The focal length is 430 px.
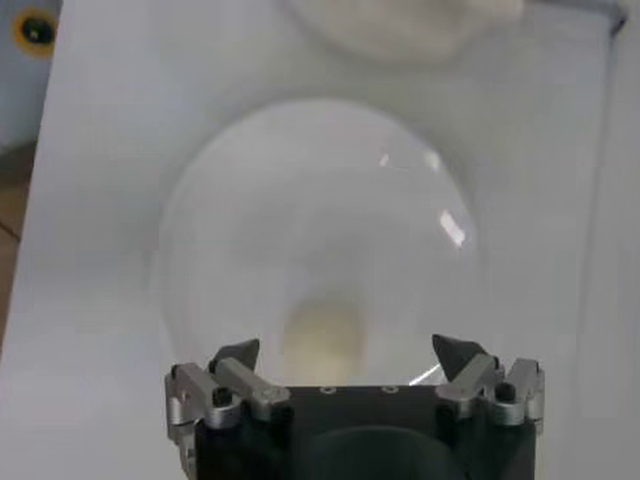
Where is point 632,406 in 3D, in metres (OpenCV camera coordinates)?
(0.334, 0.177, 0.443)

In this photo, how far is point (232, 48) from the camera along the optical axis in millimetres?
395

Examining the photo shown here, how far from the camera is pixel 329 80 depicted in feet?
1.381

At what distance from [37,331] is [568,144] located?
0.580 meters

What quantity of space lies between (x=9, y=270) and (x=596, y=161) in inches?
47.27

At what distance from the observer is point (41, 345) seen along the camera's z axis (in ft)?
1.135

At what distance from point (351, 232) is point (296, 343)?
0.385 ft

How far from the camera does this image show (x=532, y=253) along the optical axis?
1.601ft

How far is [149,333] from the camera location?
0.369 meters

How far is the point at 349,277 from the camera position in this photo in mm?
418

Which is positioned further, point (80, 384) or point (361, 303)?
point (361, 303)

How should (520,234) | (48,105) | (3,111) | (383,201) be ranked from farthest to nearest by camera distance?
(3,111) > (520,234) > (383,201) > (48,105)

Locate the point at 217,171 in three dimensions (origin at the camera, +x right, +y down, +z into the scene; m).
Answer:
(-0.087, -0.058, 0.369)

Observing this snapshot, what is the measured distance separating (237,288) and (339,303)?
0.323ft

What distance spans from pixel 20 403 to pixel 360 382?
0.289 meters

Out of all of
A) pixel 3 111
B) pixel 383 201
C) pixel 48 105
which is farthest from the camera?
pixel 3 111

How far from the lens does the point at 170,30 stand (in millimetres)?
380

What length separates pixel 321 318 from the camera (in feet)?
1.336

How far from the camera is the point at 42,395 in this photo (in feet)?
1.133

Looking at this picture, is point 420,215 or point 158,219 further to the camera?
point 420,215

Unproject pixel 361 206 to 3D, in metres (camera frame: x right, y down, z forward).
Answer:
(0.041, -0.032, 0.422)

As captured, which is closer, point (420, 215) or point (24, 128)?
point (420, 215)

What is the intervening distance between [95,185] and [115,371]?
6.12 inches
